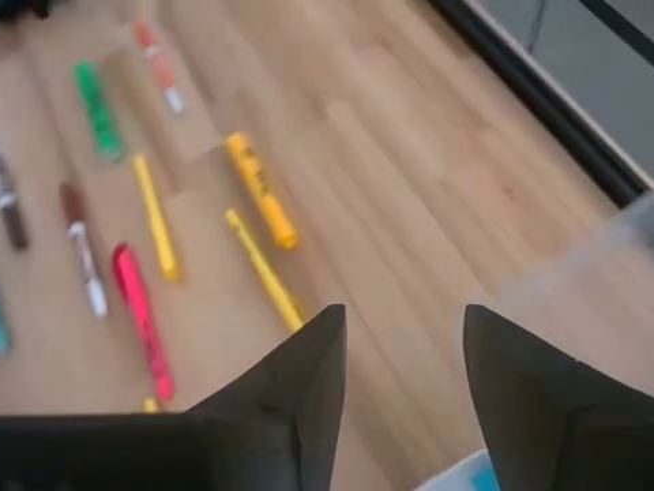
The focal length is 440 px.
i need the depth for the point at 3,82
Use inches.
Somewhere near 19.6 inches.
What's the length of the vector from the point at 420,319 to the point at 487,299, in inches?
Roughly 2.1 inches.
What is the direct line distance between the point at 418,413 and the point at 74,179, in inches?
Roughly 14.7 inches.
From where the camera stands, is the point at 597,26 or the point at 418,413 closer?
The point at 418,413 is nearer the lens.
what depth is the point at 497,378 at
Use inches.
I'd estimate 3.2 inches.
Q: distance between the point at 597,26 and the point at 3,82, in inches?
66.2 inches or so.
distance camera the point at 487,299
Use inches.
The depth is 13.0 inches.
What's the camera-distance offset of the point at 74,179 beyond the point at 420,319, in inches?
4.0 inches, approximately.
